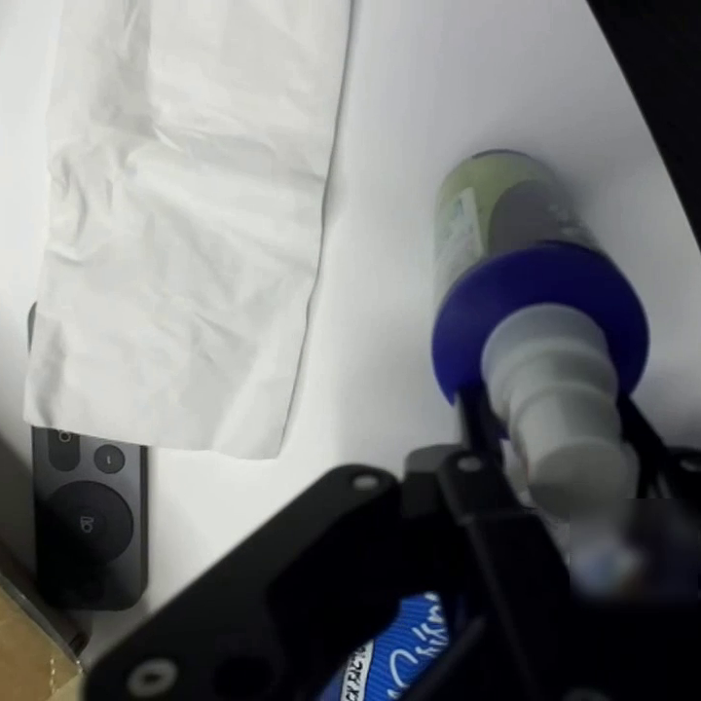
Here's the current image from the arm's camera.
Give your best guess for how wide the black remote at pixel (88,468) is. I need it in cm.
Something like 4.8 centimetres.
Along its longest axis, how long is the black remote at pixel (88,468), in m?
Somewhere around 0.080 metres.
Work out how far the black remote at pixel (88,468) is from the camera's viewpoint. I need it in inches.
The depth is 12.1 inches.
